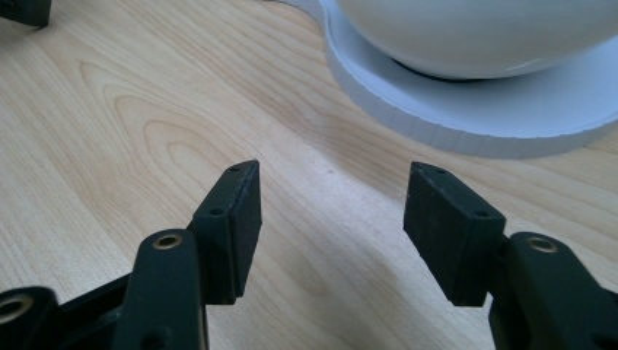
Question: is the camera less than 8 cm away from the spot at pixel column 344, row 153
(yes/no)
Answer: no

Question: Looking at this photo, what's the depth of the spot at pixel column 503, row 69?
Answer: Estimated at 12.0 cm.

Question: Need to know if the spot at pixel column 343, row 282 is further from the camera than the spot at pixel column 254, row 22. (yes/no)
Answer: no

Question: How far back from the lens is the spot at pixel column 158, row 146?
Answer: About 15.7 cm from the camera.

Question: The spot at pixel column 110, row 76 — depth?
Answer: Around 18.7 cm.

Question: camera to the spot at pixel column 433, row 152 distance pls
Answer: Approximately 14.8 cm.

